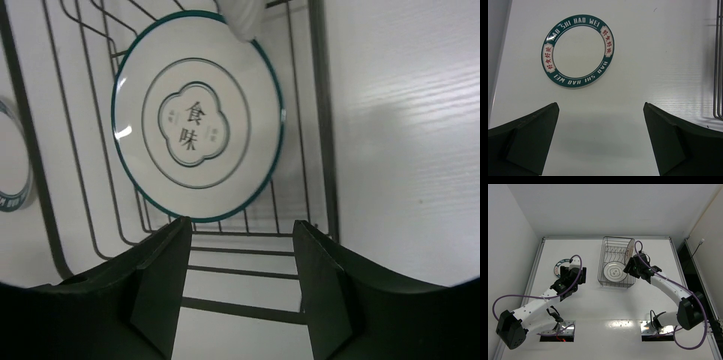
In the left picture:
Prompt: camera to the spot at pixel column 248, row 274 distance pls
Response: 30.9 cm.

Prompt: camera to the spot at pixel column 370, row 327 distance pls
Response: 6.0 cm.

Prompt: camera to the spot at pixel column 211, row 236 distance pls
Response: 32.0 cm.

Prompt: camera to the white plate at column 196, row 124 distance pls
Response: 29.7 cm.

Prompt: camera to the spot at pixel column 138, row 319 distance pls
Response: 7.6 cm.

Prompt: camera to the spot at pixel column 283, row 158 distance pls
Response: 26.9 cm.

